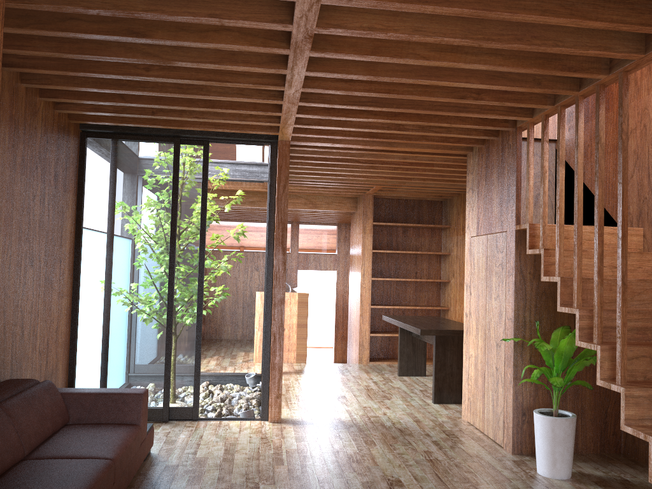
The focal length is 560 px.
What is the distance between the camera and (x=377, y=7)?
2.27 metres

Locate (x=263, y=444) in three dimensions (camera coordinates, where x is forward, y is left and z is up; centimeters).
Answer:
(397, 50, -138)

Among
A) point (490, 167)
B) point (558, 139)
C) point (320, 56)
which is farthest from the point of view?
point (490, 167)

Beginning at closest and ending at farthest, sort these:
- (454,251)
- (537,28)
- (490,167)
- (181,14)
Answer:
(181,14) < (537,28) < (490,167) < (454,251)

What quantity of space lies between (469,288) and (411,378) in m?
2.21

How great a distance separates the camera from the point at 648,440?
8.38 ft

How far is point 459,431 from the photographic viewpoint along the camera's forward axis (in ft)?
14.6

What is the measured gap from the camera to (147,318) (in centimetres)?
449

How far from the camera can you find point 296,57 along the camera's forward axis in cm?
282

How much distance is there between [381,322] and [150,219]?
14.2 feet

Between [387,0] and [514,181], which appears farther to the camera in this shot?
[514,181]

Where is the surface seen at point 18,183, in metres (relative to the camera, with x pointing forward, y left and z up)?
(3.37, 1.89, 0.39)

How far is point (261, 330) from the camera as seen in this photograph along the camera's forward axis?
7.47 m

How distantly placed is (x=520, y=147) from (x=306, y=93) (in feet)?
5.17

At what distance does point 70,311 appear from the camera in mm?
4380

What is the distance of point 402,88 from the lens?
3376 millimetres

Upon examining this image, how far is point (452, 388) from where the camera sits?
539cm

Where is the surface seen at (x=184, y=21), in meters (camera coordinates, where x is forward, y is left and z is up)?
(2.45, 0.65, 0.98)

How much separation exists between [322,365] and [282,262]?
3158 millimetres

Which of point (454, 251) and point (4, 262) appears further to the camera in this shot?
point (454, 251)

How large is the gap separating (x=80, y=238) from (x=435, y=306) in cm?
498

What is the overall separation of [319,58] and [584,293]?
2.06 metres

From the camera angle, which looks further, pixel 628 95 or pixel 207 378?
pixel 207 378
